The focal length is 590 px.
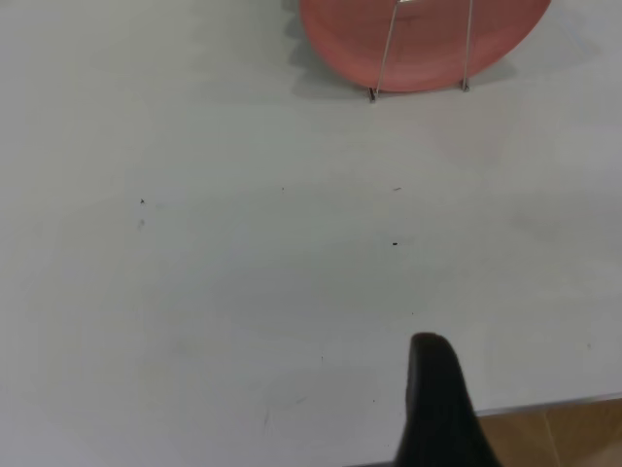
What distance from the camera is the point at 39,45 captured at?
57.7 centimetres

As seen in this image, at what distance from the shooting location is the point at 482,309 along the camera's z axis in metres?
0.446

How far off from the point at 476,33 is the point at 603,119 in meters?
0.133

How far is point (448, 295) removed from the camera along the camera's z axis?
45.2cm

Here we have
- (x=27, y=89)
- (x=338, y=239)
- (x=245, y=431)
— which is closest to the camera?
(x=245, y=431)

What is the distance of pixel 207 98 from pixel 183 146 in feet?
0.178

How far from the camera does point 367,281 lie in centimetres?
46.0

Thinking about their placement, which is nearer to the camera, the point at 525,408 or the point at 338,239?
the point at 525,408

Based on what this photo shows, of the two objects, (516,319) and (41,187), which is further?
(41,187)

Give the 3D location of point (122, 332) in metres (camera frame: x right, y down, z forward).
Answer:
(-0.146, 0.069, 0.449)

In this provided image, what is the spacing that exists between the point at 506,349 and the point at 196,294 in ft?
0.770

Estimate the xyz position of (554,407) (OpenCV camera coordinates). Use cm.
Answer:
(16.3, 11.5, 41.5)

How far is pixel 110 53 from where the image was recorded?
571mm

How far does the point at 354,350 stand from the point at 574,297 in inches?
6.68

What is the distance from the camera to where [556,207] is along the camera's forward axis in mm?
482

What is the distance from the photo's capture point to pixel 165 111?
538 millimetres

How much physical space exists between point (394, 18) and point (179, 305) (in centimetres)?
28.1

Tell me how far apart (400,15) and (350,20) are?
1.61 inches

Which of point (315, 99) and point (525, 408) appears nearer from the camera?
point (525, 408)

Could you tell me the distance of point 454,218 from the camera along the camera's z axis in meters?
0.481

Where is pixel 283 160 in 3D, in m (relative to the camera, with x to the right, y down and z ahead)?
(-0.030, -0.070, 0.512)

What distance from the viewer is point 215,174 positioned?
50.8cm

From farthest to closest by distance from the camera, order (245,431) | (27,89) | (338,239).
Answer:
(27,89) > (338,239) > (245,431)
